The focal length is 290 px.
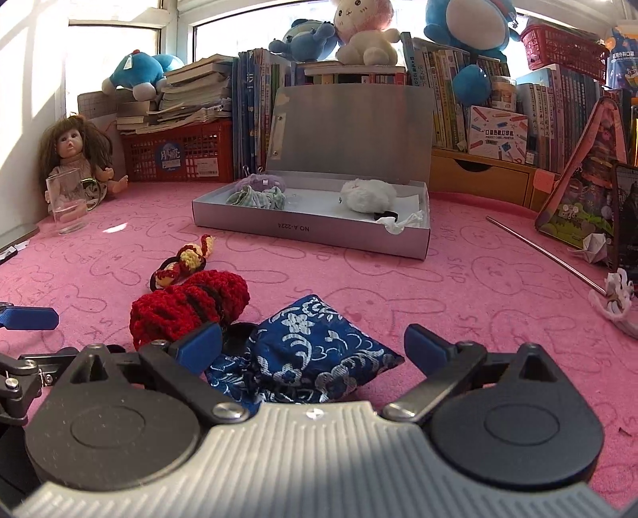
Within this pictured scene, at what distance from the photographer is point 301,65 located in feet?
1.74

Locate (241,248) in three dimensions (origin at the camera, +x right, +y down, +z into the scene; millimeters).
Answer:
(-82, -6, 324)

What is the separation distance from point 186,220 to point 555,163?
2.223 ft

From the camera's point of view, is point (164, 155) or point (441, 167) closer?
point (441, 167)

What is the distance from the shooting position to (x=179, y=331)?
15.2 centimetres

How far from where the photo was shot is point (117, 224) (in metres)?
0.41

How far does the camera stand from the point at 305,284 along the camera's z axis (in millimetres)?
258

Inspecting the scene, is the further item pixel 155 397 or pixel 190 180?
pixel 190 180

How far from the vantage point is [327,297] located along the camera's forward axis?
24.2cm

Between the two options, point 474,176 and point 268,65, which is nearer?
point 474,176

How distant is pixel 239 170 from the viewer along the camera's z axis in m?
0.63

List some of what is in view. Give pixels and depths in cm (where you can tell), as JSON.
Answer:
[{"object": "thin metal rod", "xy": [546, 252], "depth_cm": 30.9}, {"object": "blue patterned pouch", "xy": [311, 351], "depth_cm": 14.1}, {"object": "open silver box", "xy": [311, 227], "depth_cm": 32.4}, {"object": "doll", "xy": [76, 148], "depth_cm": 46.7}, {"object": "red-and-yellow crochet hair tie", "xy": [184, 263]}]

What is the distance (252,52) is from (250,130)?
0.18 metres

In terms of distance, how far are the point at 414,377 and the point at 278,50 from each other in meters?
0.66

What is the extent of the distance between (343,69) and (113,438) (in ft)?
2.04

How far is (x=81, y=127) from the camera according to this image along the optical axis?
47.1 cm

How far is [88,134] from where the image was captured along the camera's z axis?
1.610 ft

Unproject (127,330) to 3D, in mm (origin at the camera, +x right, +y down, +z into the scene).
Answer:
(-147, 60, 194)
